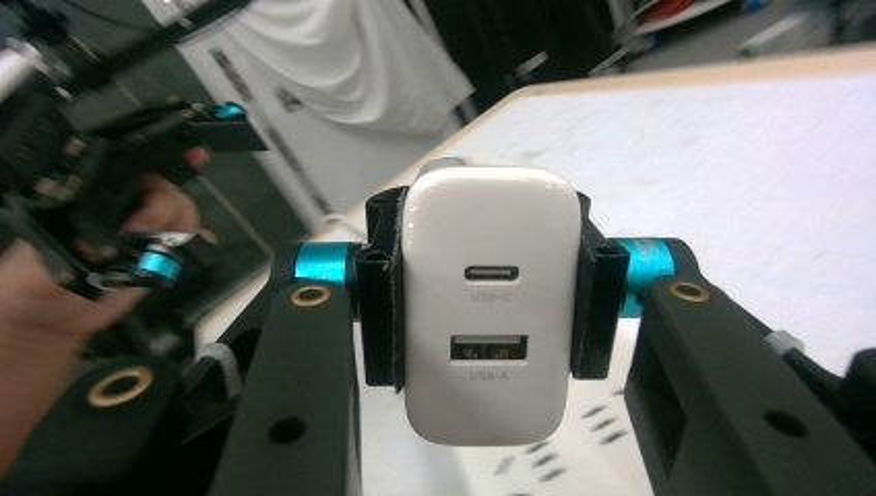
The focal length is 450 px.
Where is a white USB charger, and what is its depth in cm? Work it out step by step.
Position in the image: (490, 300)
Opposite edges: (486, 446), (493, 169)
Apparent size = sqrt((493 - 486)**2 + (446 - 169)**2) = 277 px
Actual size ~ 5.8 cm
Distance = focal length * actual size / apparent size = 450 * 5.8 / 277 = 9.4 cm
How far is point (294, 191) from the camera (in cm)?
217.8
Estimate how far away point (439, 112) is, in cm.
222.4
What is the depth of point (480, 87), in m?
2.247
